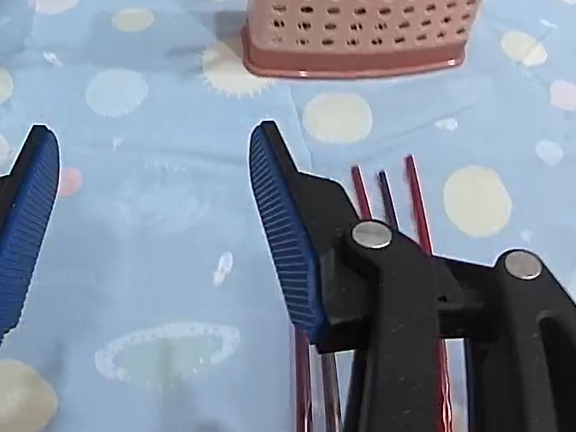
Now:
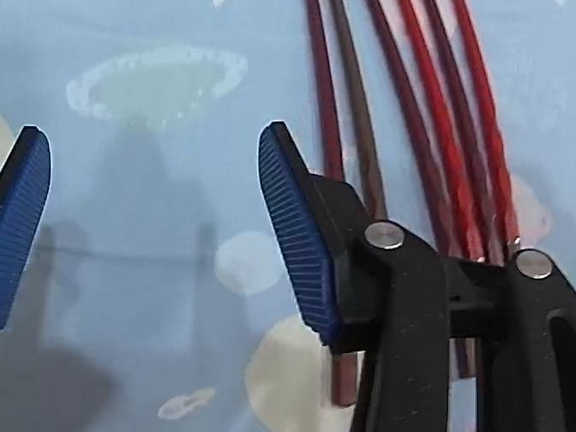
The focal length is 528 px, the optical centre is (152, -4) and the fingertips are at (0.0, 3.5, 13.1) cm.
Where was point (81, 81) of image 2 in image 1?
[106, 351]
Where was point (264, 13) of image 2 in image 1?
[257, 288]
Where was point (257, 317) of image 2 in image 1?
out of view
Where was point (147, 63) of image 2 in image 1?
[159, 337]
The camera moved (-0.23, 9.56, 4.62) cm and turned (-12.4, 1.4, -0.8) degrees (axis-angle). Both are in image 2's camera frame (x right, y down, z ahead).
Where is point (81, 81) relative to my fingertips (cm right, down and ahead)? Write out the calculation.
In image 1: (106, 351)
Lens distortion: too large to triangulate
Depth by eye ~ 21.8 cm
Right of the camera = (x - centre x) * depth / focal length = (81 - 152) * 21.8 / 528 = -2.9 cm
Down from the camera = (y - centre y) * depth / focal length = (81 - (-4)) * 21.8 / 528 = 3.5 cm
From the fingertips = (right, down, depth) - fingertips = (-2.9, 3.5, 21.8) - (0.0, 3.5, 13.1) = (-2.9, 0.0, 8.7) cm
Between the fingers? no
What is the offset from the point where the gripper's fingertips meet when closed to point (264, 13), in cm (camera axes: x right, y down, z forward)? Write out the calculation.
In image 1: (257, 288)
Lens distortion: too large to triangulate
Depth by eye ~ 23.9 cm
Right of the camera = (x - centre x) * depth / focal length = (264 - 152) * 23.9 / 528 = 5.1 cm
Down from the camera = (y - centre y) * depth / focal length = (13 - (-4)) * 23.9 / 528 = 0.8 cm
From the fingertips = (right, down, depth) - fingertips = (5.1, 0.8, 23.9) - (0.0, 3.5, 13.1) = (5.1, -2.7, 10.8) cm
Between the fingers? no
